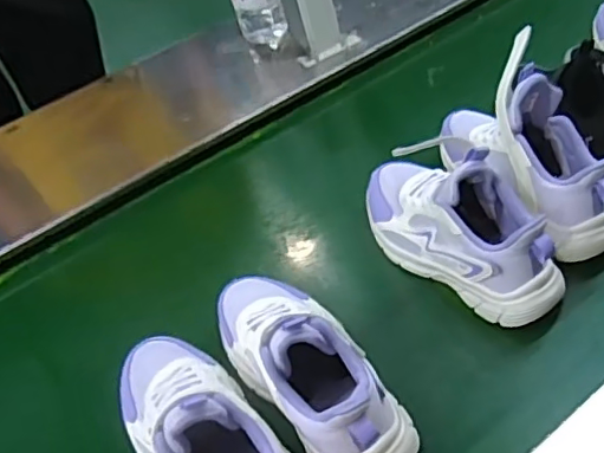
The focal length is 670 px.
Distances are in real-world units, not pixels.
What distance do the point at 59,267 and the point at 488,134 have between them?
0.48m

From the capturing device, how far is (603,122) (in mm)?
660

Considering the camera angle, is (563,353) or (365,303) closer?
(563,353)

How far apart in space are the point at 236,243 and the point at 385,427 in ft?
1.50

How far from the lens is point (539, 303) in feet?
1.87

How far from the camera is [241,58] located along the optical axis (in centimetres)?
102.6

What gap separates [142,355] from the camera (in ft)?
2.03

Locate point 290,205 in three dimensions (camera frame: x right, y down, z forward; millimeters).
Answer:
(-8, -26, 939)

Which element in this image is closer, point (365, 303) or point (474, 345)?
point (474, 345)

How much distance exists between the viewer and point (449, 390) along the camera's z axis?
1.834ft

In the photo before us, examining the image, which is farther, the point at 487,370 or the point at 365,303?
the point at 365,303

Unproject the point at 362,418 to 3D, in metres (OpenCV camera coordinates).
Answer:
(0.043, 0.135, 0.462)

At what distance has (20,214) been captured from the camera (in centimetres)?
146.7

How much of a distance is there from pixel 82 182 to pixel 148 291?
674 mm

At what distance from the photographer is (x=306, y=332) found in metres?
0.51

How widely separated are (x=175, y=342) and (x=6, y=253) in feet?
0.92

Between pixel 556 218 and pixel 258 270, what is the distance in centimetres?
43.1

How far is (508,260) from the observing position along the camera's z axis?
552 mm

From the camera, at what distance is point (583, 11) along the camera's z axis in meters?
0.91

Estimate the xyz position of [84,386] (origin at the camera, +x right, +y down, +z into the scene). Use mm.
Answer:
(-199, 157, 698)

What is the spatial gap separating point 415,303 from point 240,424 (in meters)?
0.22
